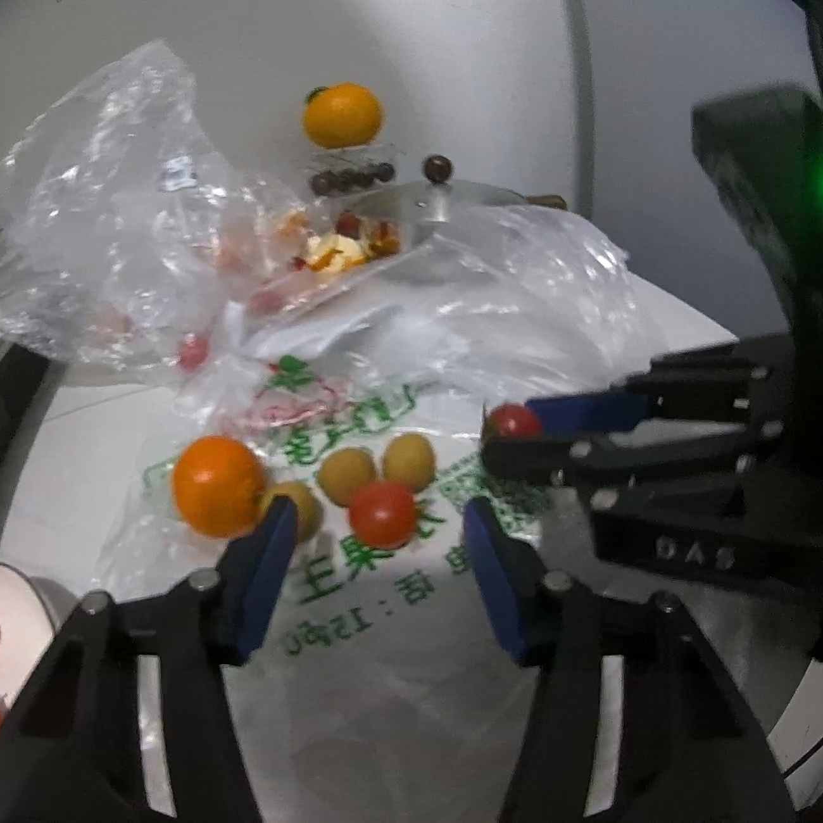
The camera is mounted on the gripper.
1. If this photo were rotated a quarter turn clockwise, which part would the large orange at [216, 478] end up in, bottom or top?
(A) top
(B) bottom
A
2. Is the left half of the image free of the large orange at [216, 478]?
(A) no
(B) yes
A
3. Tapping the printed plastic bag at [138, 255] on its left edge sends it which way, away from the centre or toward the centre of the image?
(A) away from the centre
(B) toward the centre
B
